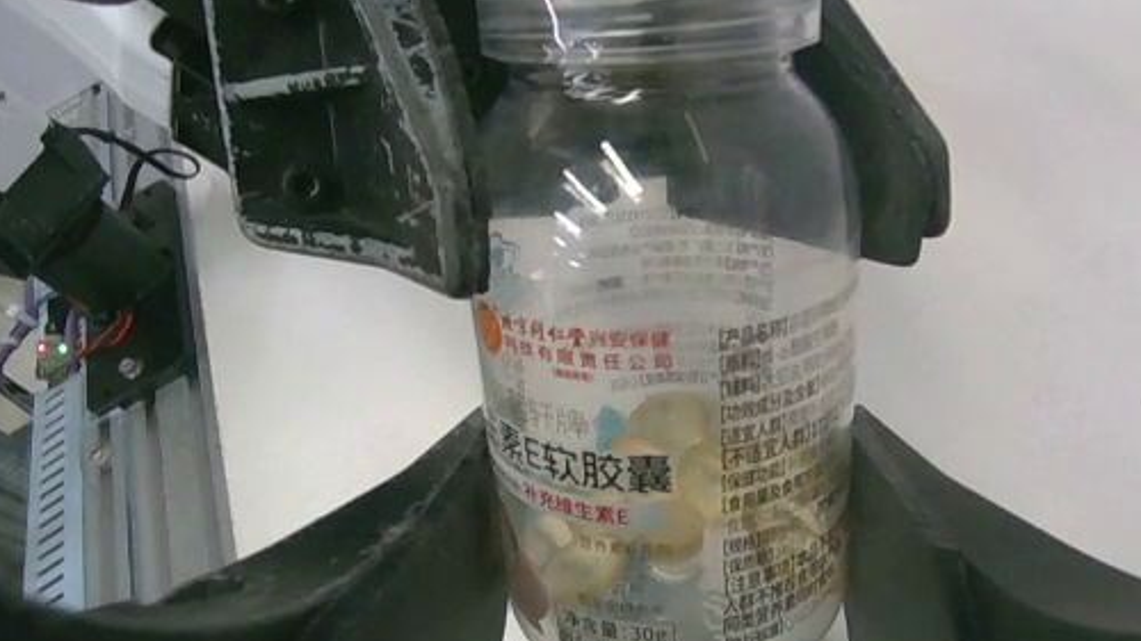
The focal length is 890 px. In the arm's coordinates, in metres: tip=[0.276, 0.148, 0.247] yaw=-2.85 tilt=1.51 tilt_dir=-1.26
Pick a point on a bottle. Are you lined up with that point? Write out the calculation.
Bottle: at (667, 343)
Spot straight below the gripper: (679, 421)
Error right in the image ≈ 0.013 m
Error up in the image ≈ -0.017 m (as if seen from straight overhead; perspective puts the point's pixel above the landing spot)
Image right, in the arm's axes = (cos(yaw), sin(yaw)) = (cos(-2.85), sin(-2.85)) = (-0.958, -0.287)
Image up, in the arm's axes = (-sin(yaw), cos(yaw)) = (0.287, -0.958)
Move = error right × image right + error up × image up = 0.013 × (-0.958, -0.287) + (-0.017) × (0.287, -0.958) = (-0.017, 0.013) m
Goal = tip + move = (0.276, 0.148) + (-0.017, 0.013) = (0.259, 0.161) m
Length of the move = √((-0.017)² + 0.013²) = 0.021 m
Lined up (within 0.02 m)? 0.021 ≥ 0.02, so no
